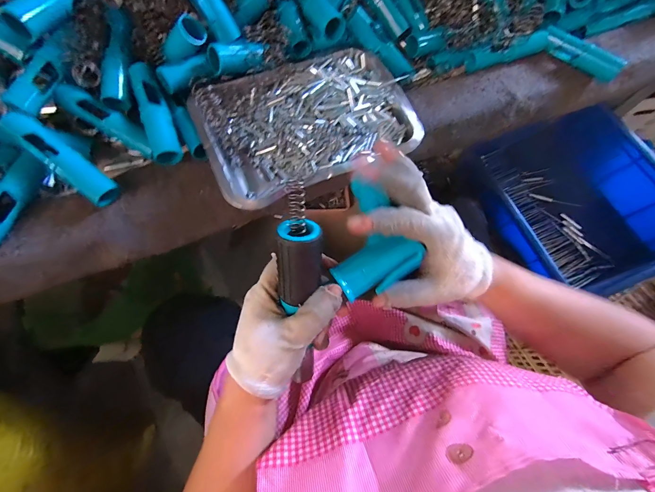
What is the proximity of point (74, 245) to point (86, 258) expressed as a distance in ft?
0.066

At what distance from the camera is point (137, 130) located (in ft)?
1.160

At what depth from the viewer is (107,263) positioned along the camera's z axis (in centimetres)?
35.9

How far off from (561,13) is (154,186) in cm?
63.0

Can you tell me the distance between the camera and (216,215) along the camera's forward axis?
1.285 ft

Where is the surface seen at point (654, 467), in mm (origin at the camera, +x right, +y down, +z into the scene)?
(181, 122, 162)

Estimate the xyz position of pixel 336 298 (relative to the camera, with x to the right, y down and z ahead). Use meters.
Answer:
(0.007, 0.040, 0.223)

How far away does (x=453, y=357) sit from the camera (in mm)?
281

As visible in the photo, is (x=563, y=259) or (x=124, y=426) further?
(x=124, y=426)

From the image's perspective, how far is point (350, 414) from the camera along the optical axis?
250mm

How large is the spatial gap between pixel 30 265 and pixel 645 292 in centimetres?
114.8

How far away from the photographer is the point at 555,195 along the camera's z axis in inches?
28.09

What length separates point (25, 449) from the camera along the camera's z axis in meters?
0.491

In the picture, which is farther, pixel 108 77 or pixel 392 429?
pixel 108 77

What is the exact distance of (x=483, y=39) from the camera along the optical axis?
422 millimetres

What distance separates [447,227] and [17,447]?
73.7 cm

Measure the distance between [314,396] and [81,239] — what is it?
36.0 centimetres

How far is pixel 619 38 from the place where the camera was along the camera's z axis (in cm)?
47.5

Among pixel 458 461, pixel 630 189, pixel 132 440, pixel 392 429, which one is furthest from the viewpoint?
pixel 132 440

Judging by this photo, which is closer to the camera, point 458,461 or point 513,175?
point 458,461

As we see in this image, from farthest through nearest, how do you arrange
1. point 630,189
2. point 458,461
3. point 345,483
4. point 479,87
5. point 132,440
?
1. point 132,440
2. point 630,189
3. point 479,87
4. point 345,483
5. point 458,461

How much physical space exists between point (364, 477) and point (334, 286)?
0.438ft

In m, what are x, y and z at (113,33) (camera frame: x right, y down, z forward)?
(-0.253, -0.251, 0.347)
